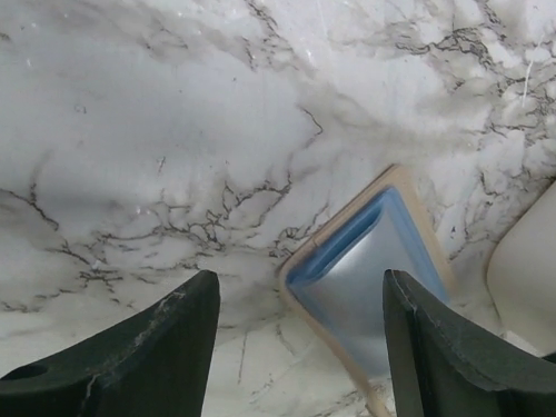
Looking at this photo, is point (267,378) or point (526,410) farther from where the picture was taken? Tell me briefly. Point (267,378), I'd say.
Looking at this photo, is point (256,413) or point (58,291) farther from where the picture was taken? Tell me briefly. Point (256,413), I'd say.
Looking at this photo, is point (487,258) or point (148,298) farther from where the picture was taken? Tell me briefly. Point (487,258), I'd say.
